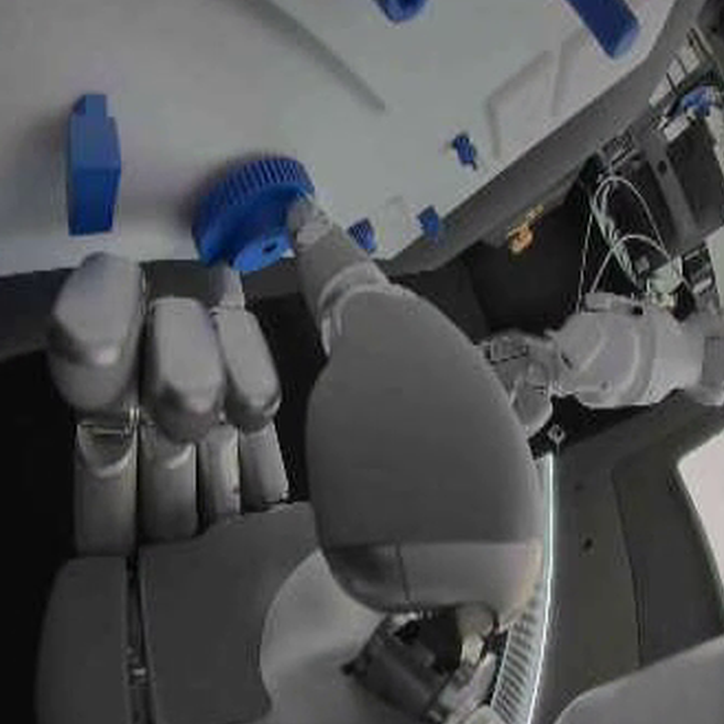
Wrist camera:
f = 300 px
Question: What's the camera's distance to the gear at (249, 212)?
a) 1 inch b) 5 inches c) 3 inches
Answer: b)

Question: So how far is the gear at (249, 212) from pixel (58, 205)?
a) 5 inches b) 3 inches
Answer: b)

Question: closest to cam between pixel (126, 188) and pixel (53, 159)?
a) pixel (53, 159) b) pixel (126, 188)
Answer: a)

